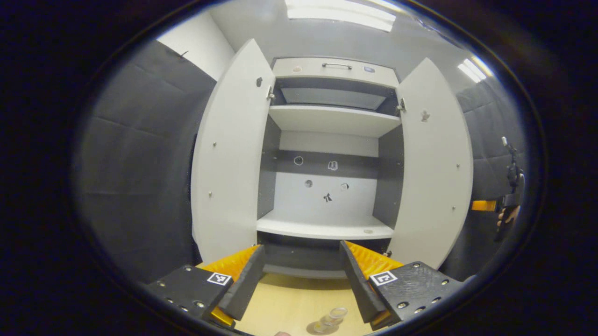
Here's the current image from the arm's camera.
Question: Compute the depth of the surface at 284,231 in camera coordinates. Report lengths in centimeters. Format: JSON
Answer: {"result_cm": 44.7}

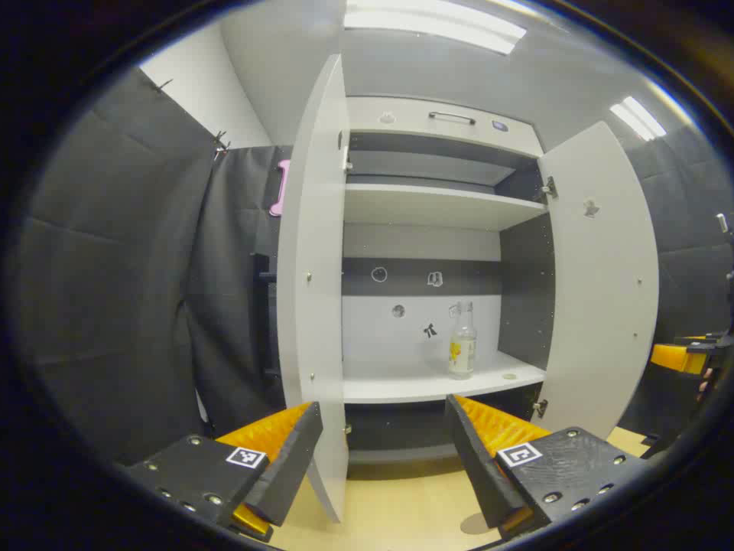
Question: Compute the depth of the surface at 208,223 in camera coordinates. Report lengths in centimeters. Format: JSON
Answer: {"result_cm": 86.5}

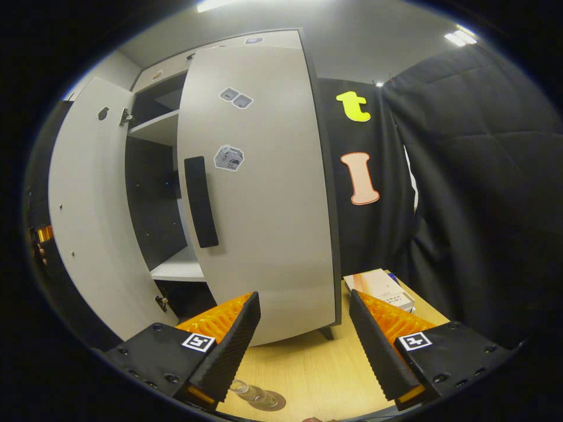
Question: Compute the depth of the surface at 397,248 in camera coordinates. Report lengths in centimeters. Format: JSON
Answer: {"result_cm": 91.5}

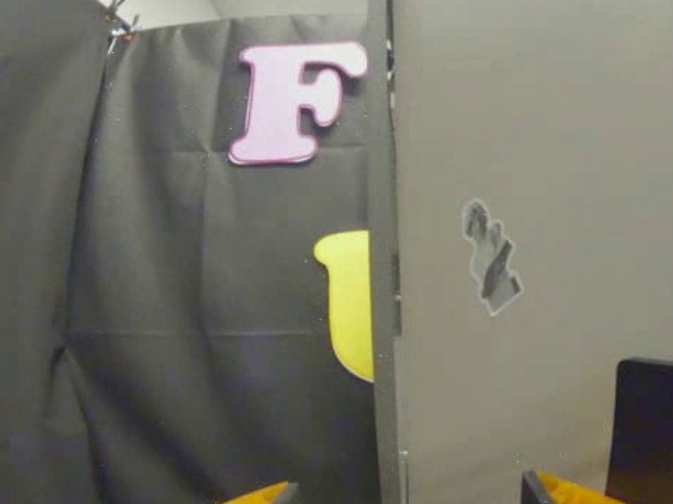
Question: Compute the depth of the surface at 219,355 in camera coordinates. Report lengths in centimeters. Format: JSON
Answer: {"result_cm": 78.0}

